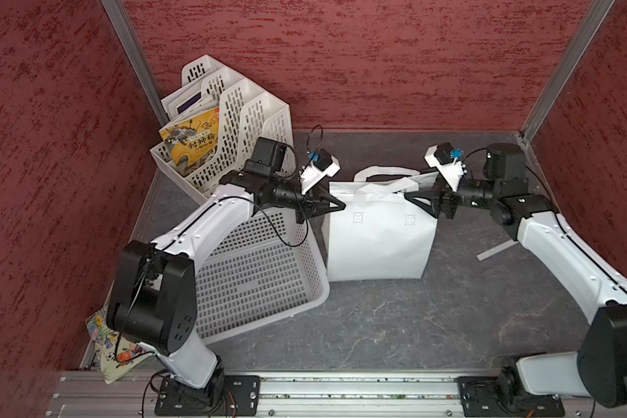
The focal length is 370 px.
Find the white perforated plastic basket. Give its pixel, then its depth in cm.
(269, 266), 92.7 cm
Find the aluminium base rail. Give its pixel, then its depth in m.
(287, 398), 0.764 m
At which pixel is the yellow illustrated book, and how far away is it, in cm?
(190, 141), 98.3 cm
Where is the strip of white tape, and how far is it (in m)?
(488, 253), 0.959 m
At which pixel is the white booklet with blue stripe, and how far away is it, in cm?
(195, 101), 96.8 cm
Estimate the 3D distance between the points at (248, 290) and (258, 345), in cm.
12.5
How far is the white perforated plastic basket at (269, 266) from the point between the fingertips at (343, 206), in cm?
27.7
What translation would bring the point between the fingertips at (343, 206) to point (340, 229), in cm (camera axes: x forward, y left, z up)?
1.1, 0.6, -5.0
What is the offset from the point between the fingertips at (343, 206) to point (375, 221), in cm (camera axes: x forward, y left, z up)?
0.8, -6.8, -3.4
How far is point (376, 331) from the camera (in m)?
0.84
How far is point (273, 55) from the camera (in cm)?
104.6
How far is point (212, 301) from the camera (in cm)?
87.5
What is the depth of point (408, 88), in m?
1.14
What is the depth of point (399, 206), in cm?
78.8
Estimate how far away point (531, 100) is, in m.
1.17
